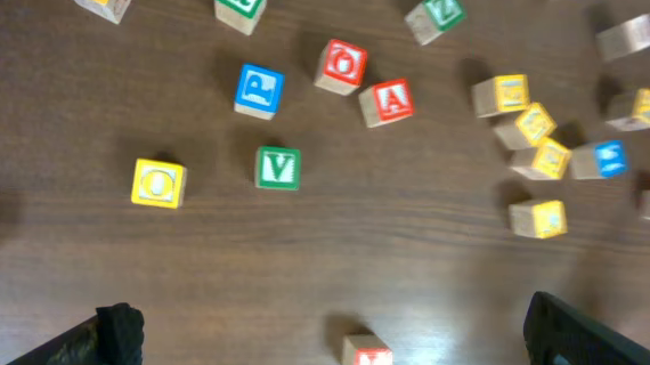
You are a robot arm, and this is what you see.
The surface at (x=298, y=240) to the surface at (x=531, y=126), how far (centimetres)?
Roughly 23.2 cm

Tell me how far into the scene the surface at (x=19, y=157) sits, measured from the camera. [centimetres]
Roughly 26.0 cm

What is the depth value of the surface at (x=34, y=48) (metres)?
Roughly 0.265 m

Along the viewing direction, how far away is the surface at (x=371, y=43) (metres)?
Roughly 0.331 m

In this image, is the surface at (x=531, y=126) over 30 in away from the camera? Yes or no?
No

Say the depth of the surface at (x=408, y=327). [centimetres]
Roughly 33.3 cm

